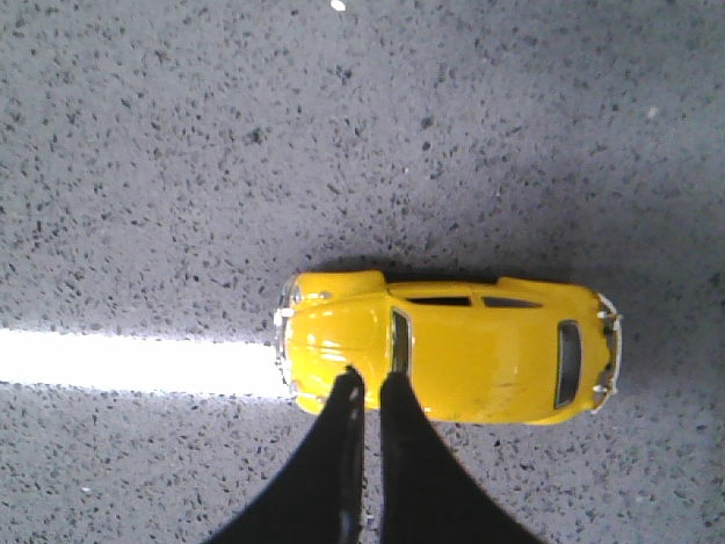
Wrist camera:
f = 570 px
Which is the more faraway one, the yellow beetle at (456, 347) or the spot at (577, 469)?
The spot at (577, 469).
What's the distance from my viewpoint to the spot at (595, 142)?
7.7 inches.
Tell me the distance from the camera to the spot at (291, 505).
2.8 inches.
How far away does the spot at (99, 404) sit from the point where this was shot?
8.1 inches.
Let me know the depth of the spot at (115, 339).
8.0 inches.
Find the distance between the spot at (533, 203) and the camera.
7.8 inches.
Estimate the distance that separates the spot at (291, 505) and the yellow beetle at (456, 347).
3.9 inches.
